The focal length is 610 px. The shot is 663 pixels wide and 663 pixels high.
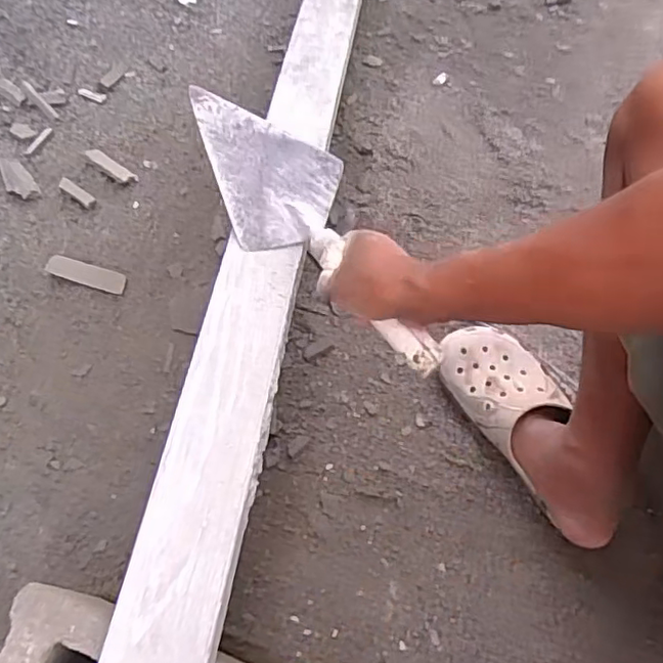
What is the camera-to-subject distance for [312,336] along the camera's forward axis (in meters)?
0.81

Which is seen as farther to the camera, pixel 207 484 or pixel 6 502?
pixel 6 502

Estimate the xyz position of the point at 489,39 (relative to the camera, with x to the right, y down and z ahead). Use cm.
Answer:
(28.4, -52.4, 108.6)

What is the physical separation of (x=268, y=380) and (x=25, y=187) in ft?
1.93

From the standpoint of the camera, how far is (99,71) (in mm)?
1036

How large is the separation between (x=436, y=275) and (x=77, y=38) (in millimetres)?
918

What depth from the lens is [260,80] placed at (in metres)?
1.07

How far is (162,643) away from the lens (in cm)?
43.7

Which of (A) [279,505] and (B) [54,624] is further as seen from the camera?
(A) [279,505]

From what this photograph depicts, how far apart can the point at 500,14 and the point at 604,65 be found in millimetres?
223

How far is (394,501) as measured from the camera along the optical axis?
2.304ft

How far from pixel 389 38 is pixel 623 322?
0.92m

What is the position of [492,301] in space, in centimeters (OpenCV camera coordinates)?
(11.6, -2.2, 43.4)

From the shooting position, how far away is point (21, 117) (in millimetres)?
965

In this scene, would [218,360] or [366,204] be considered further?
[366,204]

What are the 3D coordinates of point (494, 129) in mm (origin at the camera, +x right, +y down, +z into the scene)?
(264, -327, 981)

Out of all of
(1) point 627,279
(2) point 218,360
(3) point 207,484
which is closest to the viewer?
(1) point 627,279

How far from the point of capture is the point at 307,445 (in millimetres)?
731

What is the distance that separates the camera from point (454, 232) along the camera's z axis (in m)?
0.89

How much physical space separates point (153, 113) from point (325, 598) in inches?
31.21

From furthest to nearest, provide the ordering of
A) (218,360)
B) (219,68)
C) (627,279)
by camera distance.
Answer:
(219,68)
(218,360)
(627,279)

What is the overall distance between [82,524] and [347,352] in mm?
377

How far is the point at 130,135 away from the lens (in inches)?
38.28
